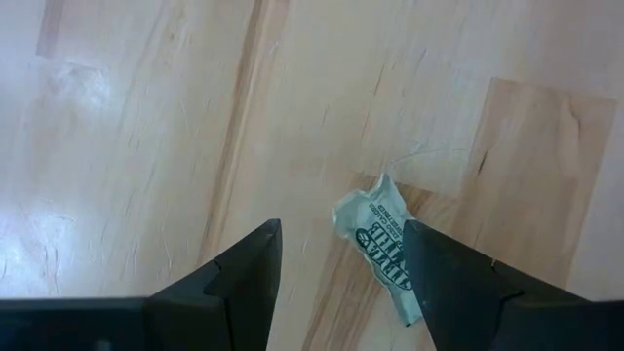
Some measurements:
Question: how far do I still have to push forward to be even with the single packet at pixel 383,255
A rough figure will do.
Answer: 11 mm

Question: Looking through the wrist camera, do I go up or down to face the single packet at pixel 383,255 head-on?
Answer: Down

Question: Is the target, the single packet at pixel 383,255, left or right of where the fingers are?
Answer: Right

